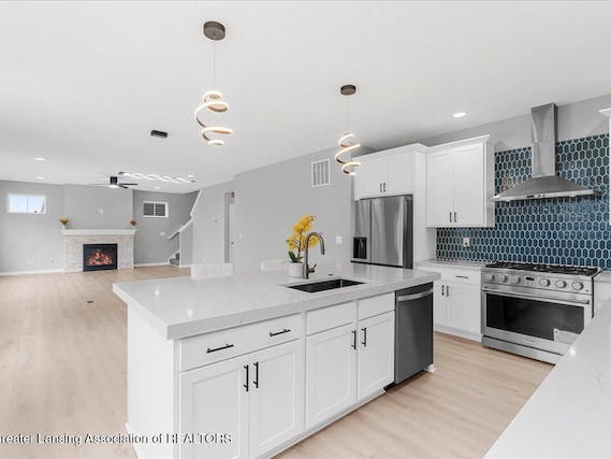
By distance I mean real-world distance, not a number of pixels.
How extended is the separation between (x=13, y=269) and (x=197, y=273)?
384 inches

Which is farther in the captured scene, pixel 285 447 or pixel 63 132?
pixel 63 132

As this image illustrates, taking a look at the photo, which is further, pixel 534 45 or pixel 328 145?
pixel 328 145

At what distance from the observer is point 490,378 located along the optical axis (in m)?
2.94

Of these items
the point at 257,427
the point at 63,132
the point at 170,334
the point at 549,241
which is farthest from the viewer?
the point at 63,132

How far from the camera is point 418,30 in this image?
2.28m

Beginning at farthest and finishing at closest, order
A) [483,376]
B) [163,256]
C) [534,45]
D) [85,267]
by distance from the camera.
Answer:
[163,256] → [85,267] → [483,376] → [534,45]

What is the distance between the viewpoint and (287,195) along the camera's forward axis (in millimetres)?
6276

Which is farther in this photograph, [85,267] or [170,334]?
[85,267]

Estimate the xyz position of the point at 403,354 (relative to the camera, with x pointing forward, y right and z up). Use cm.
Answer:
(269, 81, -104)

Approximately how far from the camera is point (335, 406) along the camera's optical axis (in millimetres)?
2136

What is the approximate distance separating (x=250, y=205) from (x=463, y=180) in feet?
14.9

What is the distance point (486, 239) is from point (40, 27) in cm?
497

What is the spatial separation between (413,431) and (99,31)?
3.52 metres

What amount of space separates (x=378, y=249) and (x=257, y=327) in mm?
3219

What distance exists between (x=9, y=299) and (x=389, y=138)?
299 inches

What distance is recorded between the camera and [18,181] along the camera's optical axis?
359 inches

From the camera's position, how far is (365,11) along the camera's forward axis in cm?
207

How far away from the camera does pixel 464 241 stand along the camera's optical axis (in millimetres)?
4505

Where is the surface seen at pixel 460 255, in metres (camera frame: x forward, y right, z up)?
(4.56, 2.18, -0.36)

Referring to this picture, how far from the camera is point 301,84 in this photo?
309cm

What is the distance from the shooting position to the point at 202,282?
2375mm

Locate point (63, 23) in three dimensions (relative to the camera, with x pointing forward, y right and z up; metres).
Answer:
(2.14, -1.64, 1.40)
